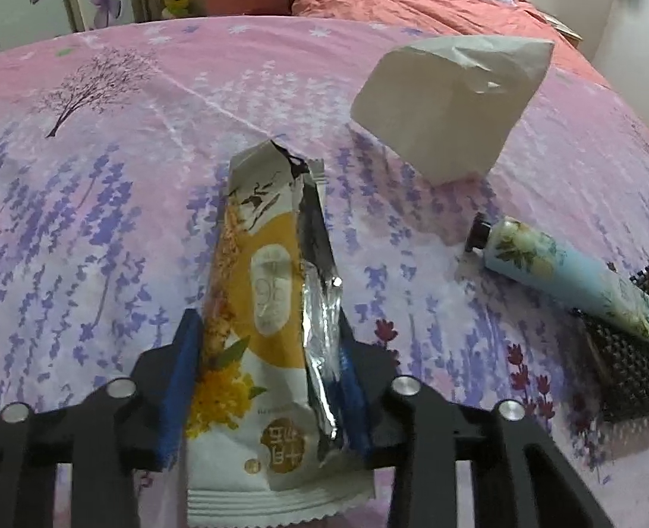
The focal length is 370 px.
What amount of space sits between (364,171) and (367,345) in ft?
0.355

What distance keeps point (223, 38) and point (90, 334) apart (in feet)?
0.895

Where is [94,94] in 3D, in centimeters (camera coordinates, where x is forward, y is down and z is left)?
(20.6, -12.3, 16.4)

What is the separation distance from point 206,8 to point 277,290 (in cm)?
194.7

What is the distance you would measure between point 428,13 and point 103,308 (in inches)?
59.73

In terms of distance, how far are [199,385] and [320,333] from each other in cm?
3.6

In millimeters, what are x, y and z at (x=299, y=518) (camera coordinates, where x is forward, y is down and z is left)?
(73, 62, 3)

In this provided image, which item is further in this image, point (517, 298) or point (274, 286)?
point (517, 298)

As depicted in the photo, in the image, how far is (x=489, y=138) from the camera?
0.554ft

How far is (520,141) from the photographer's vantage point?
0.221 meters

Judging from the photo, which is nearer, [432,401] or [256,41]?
[432,401]

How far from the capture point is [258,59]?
24.5 cm

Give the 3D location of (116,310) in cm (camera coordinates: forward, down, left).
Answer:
(12.4, 2.0, 7.9)

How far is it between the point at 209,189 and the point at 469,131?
0.433 ft

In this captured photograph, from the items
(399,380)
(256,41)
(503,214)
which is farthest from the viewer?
(256,41)

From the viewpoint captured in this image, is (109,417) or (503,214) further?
(503,214)

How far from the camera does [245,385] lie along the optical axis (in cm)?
8.9

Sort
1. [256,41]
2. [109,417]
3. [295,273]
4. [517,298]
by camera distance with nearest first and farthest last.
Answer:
[109,417]
[295,273]
[517,298]
[256,41]

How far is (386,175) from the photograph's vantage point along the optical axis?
0.182 m

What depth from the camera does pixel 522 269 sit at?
13.8cm

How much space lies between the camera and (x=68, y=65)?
0.769ft

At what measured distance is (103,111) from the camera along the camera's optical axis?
7.66 inches

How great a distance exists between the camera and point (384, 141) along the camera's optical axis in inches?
7.50
